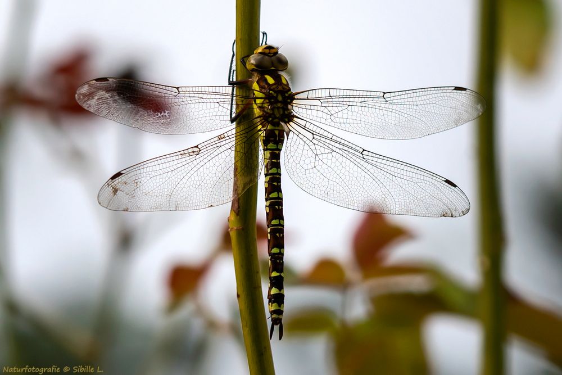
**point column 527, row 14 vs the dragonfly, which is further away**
point column 527, row 14

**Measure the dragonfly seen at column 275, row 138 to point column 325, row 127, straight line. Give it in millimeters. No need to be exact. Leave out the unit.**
21

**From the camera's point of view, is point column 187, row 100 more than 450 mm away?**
Nope.

